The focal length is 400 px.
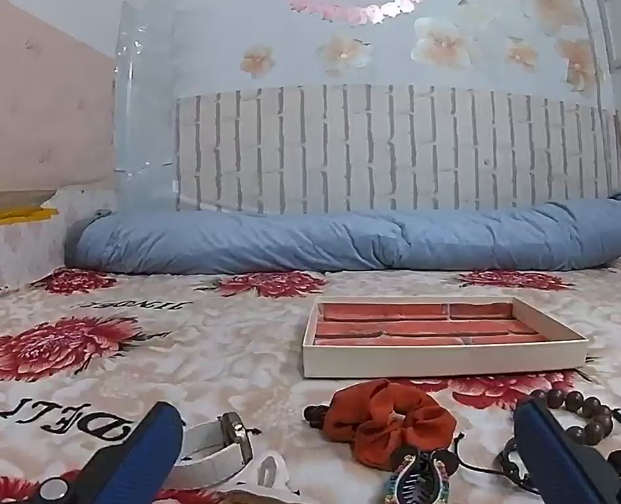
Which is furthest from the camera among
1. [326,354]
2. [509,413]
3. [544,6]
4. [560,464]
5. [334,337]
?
[544,6]

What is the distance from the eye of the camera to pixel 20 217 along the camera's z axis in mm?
904

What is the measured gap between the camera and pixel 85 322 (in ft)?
2.046

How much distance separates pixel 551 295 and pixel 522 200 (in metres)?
0.872

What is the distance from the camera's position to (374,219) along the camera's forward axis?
1129 millimetres

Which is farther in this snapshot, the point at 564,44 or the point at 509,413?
the point at 564,44

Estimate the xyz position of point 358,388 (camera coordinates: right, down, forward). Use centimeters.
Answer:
(3.4, 9.9, 28.2)

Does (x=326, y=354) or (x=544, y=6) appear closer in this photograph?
(x=326, y=354)

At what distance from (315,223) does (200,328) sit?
1.891 feet

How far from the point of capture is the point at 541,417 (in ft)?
0.280

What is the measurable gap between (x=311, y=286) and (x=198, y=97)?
0.992 meters

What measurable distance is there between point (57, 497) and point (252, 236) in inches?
40.56

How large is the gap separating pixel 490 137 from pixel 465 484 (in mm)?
1452

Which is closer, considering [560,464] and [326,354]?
[560,464]

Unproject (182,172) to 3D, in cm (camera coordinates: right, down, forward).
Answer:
(-49.7, -31.5, 150.5)

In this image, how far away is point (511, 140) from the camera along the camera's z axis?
140.2cm

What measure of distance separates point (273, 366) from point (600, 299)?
66.2 cm

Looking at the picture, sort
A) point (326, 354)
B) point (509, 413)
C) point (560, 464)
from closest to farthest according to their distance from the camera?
point (560, 464) < point (509, 413) < point (326, 354)

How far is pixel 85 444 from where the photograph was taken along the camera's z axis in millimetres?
261

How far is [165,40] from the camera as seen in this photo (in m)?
1.435

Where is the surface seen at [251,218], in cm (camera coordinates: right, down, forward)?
(-17.2, -9.8, 117.3)

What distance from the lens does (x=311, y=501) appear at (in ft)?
0.559

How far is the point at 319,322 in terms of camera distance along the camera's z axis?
0.603m
